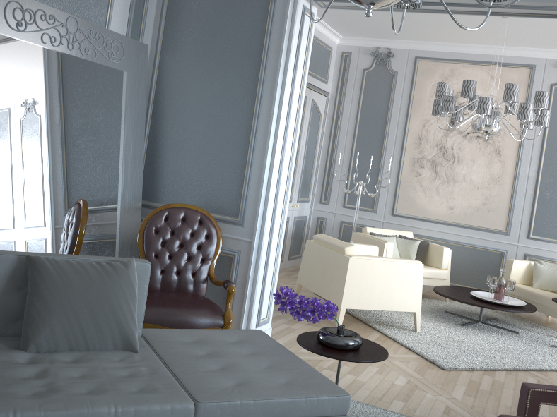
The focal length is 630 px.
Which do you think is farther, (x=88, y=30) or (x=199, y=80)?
(x=199, y=80)

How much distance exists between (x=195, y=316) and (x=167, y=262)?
46cm

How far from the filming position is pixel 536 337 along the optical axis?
5.32 metres

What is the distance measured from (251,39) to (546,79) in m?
4.03

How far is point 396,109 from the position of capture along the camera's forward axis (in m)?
7.14

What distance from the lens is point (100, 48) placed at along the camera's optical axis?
3.59 m

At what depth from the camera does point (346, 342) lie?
9.01 ft

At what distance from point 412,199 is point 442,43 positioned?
1775 mm

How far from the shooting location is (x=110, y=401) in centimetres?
194

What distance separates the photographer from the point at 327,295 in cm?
486

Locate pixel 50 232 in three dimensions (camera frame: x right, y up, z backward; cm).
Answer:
(-120, -13, -334)

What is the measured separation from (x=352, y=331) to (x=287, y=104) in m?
1.55

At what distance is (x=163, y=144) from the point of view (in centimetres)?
409

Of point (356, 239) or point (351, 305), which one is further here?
point (356, 239)

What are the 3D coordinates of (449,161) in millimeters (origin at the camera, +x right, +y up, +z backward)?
(1904, 526, -6914)

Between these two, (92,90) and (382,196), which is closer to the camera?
(92,90)

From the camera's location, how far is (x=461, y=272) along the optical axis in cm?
689

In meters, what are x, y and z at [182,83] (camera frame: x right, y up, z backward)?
(-0.63, 0.81, -4.03)

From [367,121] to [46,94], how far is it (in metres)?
4.63

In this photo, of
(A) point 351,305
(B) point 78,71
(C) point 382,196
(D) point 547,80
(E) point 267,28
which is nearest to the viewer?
(B) point 78,71

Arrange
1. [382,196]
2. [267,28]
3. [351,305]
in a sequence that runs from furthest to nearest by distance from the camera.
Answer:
[382,196], [351,305], [267,28]

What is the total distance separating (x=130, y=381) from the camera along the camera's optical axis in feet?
6.96

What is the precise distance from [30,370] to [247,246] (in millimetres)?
1890
